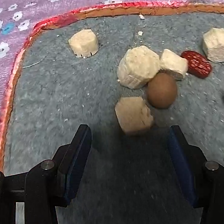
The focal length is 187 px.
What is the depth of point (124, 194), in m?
0.108
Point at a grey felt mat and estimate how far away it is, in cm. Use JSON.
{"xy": [58, 100], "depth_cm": 14.4}
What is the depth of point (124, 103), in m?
0.127
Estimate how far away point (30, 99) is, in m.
0.144
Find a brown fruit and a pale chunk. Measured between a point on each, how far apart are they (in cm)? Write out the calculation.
Brown fruit: at (162, 90), depth ≈ 13.1 cm
Pale chunk: at (133, 113), depth ≈ 12.3 cm
Difference in the image plane ≈ 2.6 cm
Depth difference = 13.1 - 12.3 = 0.8 cm
Distance = √(difference in the image plane² + depth difference²) = √(2.6² + 0.8²) = 2.7 cm
